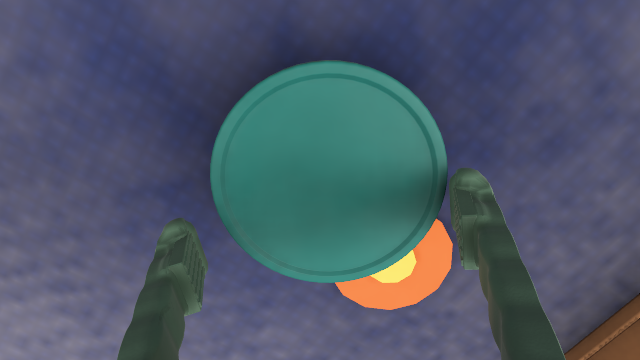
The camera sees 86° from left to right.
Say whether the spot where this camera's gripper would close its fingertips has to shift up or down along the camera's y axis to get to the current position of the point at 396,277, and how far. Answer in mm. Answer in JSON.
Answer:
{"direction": "down", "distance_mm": 49}

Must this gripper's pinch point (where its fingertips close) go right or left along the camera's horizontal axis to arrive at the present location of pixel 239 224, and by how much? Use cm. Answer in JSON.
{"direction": "left", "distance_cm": 4.2}

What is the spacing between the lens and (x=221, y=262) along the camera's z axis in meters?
0.254

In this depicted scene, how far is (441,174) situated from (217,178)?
0.350 feet

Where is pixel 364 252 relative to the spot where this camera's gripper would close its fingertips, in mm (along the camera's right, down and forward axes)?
(22, 17, 7)

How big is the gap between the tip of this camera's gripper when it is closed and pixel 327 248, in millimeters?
16

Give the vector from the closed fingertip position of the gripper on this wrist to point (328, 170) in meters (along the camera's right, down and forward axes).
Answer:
(0.003, -0.025, -0.010)

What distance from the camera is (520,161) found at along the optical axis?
0.226 metres

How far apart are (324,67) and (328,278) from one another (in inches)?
4.26

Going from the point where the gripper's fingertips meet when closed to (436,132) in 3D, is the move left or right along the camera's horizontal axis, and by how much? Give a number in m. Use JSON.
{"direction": "right", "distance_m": 0.051}

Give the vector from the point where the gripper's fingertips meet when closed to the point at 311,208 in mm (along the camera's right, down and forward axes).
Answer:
(-6, -7, -3)

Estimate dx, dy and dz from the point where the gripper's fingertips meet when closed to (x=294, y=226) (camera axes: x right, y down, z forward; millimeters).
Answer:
(-14, 3, 1)

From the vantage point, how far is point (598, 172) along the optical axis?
230 mm

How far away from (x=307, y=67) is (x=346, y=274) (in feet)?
0.352

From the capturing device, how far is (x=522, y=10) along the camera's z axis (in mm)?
194

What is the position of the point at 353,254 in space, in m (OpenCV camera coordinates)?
(0.018, 0.039, 0.183)

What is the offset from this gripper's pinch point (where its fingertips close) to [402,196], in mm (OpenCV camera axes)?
(39, -13, -5)

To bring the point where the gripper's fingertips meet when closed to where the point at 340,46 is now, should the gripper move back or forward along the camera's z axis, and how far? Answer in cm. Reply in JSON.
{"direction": "forward", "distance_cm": 2.5}

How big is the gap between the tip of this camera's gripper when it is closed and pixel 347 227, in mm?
13

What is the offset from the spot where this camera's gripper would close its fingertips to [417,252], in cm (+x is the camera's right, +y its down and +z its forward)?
(6.7, 3.0, 6.9)
